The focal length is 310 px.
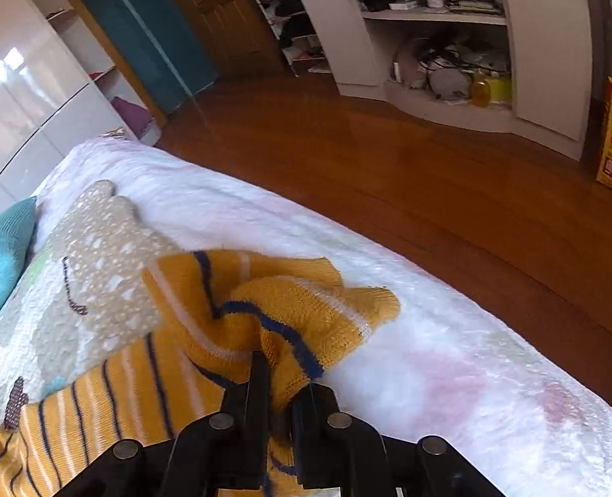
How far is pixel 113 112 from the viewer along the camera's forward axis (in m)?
1.566

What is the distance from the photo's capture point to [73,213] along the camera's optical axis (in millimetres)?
394

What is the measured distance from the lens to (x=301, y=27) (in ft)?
5.074

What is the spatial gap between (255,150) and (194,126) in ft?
3.024

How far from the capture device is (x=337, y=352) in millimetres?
107

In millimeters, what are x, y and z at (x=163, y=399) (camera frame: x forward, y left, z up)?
(132, 72, -77)

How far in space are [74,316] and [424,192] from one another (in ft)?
3.038

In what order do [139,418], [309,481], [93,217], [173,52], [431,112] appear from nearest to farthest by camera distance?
[309,481], [139,418], [93,217], [431,112], [173,52]

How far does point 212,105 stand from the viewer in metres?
2.192

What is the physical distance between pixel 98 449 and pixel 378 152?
3.788ft

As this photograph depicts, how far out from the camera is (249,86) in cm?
216.9

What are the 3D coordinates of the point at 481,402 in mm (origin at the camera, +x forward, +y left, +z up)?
(110, -82, -66)

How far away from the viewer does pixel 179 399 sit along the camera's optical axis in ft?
0.433

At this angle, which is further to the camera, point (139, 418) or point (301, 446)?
point (139, 418)

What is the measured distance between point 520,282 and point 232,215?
71.1cm

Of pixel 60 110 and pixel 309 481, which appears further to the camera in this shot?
pixel 60 110

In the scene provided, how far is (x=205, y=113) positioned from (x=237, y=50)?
686 millimetres

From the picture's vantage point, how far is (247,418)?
73 mm

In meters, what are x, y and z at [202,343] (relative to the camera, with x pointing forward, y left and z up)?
(0.129, 0.046, -0.043)

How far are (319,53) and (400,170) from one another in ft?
4.188

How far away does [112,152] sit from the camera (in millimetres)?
612

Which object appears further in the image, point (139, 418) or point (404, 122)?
point (404, 122)

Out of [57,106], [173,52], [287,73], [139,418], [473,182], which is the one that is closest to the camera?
[139,418]
